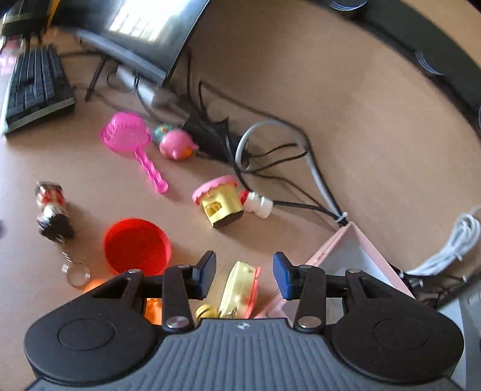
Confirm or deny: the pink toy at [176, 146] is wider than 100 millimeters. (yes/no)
No
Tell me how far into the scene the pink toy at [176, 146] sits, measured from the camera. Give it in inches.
I'd say 11.5 inches.
